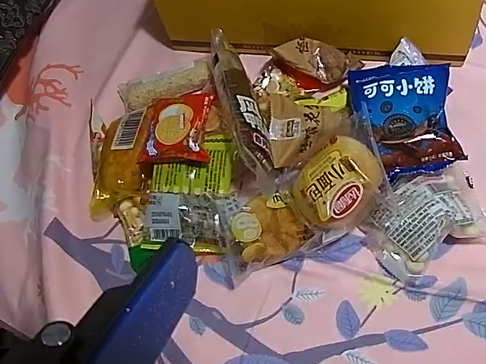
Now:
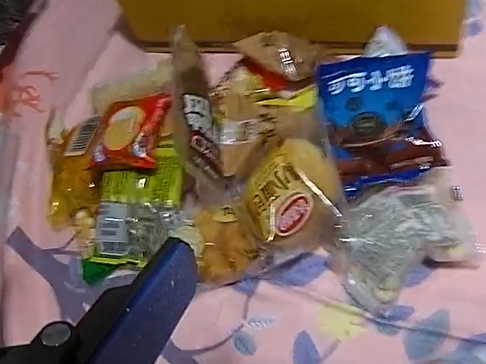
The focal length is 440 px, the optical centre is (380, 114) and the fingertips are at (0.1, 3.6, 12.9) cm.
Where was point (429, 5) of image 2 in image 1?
[445, 22]
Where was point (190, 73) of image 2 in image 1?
[233, 74]
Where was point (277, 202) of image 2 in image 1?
[332, 190]
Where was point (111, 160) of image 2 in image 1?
[165, 153]
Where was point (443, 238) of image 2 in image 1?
[464, 218]
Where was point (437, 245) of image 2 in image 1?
[459, 224]
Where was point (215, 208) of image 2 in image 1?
[267, 196]
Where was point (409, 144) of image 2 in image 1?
[435, 141]
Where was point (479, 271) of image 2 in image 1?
out of view
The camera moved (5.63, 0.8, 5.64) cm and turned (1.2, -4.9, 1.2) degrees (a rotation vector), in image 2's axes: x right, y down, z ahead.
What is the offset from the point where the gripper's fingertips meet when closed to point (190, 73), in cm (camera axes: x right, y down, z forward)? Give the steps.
Match in image 1: (233, 74)
Lens distortion: too large to triangulate
Depth by eye ≈ 32.6 cm
Right of the camera ≈ -15.1 cm
Down from the camera ≈ -3.3 cm
From the fingertips = (right, down, depth) - fingertips = (-15.1, -3.3, 32.6) - (0.1, 3.6, 12.9) = (-15.2, -6.9, 19.7) cm
Is that point where the fingertips would close? no
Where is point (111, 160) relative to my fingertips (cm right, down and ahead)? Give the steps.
Match in image 1: (165, 153)
Lens distortion: too large to triangulate
Depth by eye ≈ 28.6 cm
Right of the camera ≈ -20.3 cm
Down from the camera ≈ 3.4 cm
From the fingertips = (right, down, depth) - fingertips = (-20.3, 3.4, 28.6) - (0.1, 3.6, 12.9) = (-20.4, -0.2, 15.7) cm
Is that point where the fingertips would close? no
